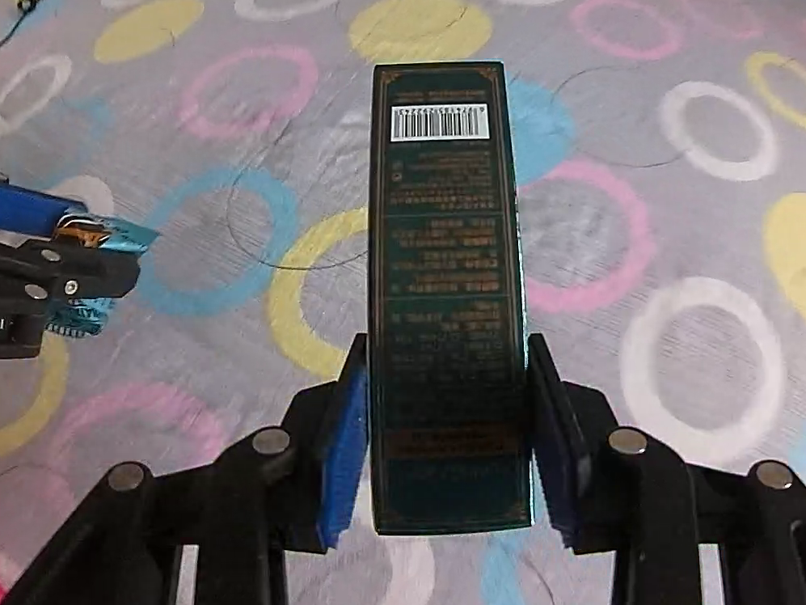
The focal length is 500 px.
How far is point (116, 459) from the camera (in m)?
0.19
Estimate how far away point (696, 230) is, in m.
0.28
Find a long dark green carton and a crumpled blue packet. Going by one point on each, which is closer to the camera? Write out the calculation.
Long dark green carton: at (443, 260), depth ≈ 11.1 cm
Crumpled blue packet: at (107, 235), depth ≈ 15.3 cm
Comparison: 11.1 < 15.3
Answer: long dark green carton
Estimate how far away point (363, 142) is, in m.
0.31
